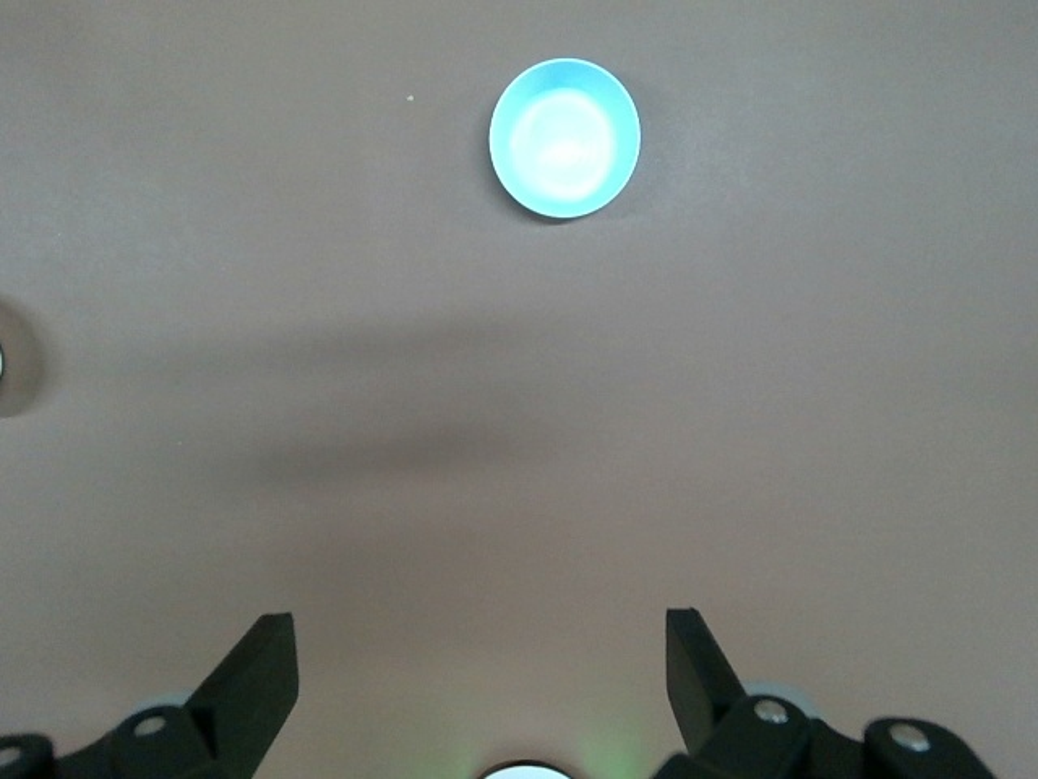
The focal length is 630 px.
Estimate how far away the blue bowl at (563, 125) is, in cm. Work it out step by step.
Real size ~ 12.5 cm
Edge pixels: (565, 59), (565, 216)
Size in pixels = 216 - 59 = 157 px
Depth = focal length * real size / size in pixels = 630 * 12.5 / 157 = 50.2 cm
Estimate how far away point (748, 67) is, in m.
0.523
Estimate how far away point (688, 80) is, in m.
0.526
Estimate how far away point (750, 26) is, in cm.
51.6
